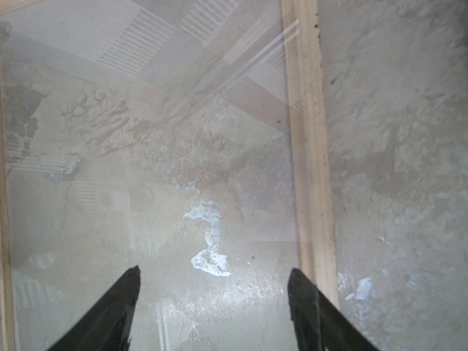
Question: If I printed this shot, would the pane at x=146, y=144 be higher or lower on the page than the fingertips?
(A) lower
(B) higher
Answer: (B)

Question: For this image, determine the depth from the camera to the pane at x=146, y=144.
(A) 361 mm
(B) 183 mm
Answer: (B)

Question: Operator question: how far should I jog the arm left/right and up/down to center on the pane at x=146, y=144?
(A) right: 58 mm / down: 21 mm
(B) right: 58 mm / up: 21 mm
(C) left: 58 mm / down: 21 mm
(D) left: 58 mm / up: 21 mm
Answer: (D)

